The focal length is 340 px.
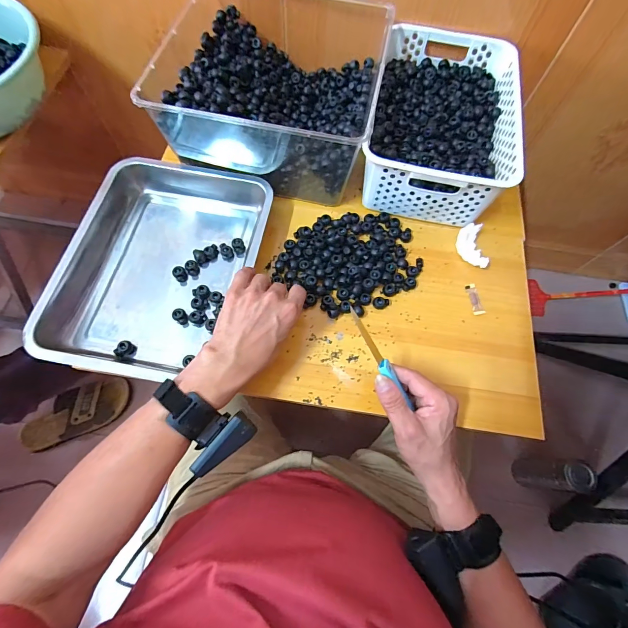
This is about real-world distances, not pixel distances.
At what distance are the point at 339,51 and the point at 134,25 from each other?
0.392 meters

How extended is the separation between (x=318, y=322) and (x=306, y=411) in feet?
1.815

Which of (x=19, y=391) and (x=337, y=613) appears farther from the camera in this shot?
(x=19, y=391)

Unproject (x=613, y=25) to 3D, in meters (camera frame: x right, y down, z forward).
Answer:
(0.454, -0.436, 0.520)

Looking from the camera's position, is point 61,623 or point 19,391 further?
point 19,391

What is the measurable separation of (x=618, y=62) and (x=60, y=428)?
1.330 meters

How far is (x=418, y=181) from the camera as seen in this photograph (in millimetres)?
463

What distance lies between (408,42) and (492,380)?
1.804ft

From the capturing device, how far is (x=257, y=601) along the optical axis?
10.11 inches

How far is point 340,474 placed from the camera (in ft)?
1.572

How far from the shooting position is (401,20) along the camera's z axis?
547mm

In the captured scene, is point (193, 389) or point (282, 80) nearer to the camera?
point (193, 389)

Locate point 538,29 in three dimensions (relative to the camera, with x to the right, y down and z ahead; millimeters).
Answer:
(351, -445, 537)

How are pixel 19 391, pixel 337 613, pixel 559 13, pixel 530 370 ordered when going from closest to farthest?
pixel 337 613 → pixel 530 370 → pixel 559 13 → pixel 19 391

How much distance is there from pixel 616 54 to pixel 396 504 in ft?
2.558

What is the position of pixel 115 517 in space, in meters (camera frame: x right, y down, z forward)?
(-0.167, 0.171, 0.288)

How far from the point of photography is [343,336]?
0.463 m

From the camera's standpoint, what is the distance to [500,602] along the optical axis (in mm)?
330

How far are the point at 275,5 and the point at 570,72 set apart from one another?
510 millimetres

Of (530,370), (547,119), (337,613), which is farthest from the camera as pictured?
(547,119)

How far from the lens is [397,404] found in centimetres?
35.6

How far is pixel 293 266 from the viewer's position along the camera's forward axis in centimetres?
48.8

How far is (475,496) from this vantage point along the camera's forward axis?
0.907 meters
